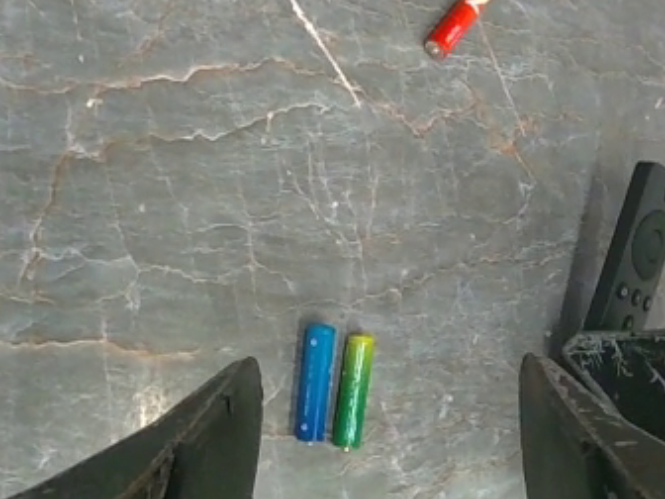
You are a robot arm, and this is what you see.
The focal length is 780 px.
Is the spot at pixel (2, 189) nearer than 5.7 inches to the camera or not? no
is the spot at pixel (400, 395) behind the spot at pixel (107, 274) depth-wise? yes
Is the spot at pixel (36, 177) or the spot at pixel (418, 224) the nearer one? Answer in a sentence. The spot at pixel (36, 177) is nearer the lens.
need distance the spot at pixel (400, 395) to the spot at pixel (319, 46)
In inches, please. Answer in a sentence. The distance is about 5.5 inches.
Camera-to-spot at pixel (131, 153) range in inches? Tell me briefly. 10.5 inches from the camera.
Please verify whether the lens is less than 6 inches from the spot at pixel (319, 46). no
